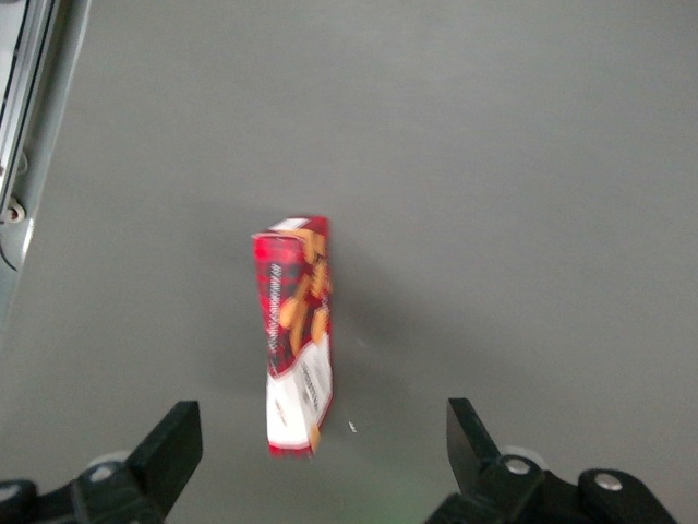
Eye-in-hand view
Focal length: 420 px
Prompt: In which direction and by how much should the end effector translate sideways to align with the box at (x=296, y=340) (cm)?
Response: 3.8 centimeters left

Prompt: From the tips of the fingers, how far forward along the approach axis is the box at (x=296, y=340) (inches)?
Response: approximately 8.7 inches

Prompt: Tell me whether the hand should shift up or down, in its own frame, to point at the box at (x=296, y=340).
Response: down

